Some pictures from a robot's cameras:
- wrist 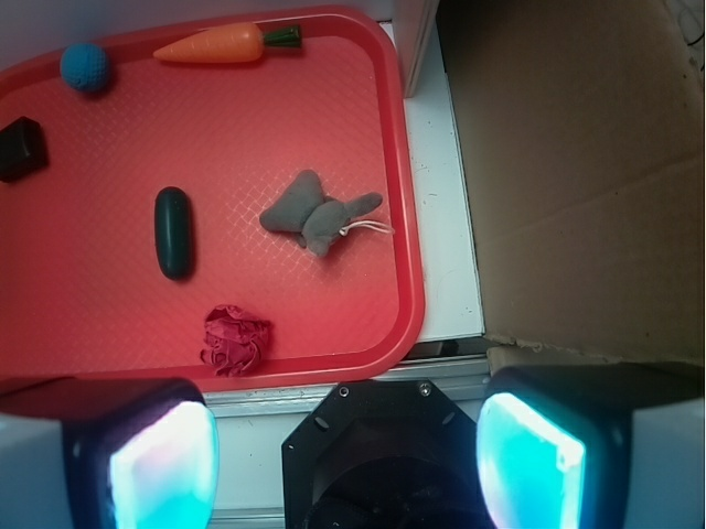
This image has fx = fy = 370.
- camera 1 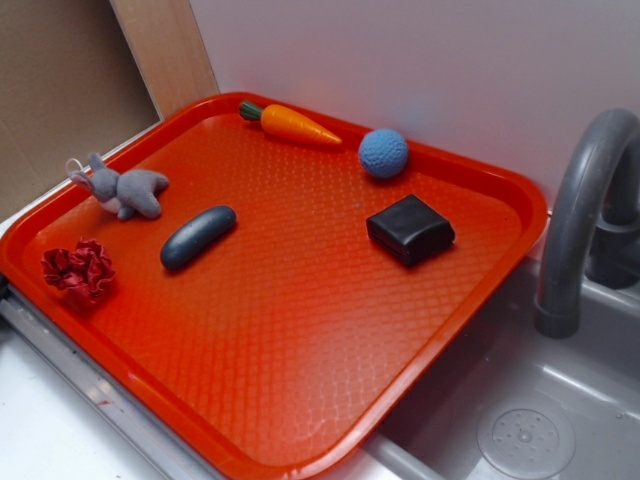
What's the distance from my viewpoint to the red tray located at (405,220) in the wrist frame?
0.283 meters, roughly.
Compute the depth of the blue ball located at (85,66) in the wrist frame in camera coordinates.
Estimated at 0.295 meters.
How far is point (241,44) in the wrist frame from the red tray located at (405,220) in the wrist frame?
My estimate is 0.203 meters.
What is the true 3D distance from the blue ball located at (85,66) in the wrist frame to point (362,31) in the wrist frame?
Just about 0.243 meters.
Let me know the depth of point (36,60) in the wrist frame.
Its depth is about 0.310 meters.
